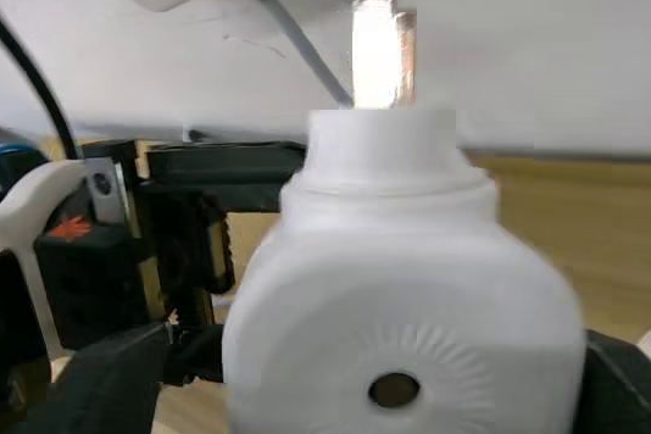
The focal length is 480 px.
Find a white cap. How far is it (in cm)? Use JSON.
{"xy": [395, 151], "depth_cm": 6.9}
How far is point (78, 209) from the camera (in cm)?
13.5
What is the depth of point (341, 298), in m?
0.07
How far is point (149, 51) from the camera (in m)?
0.34
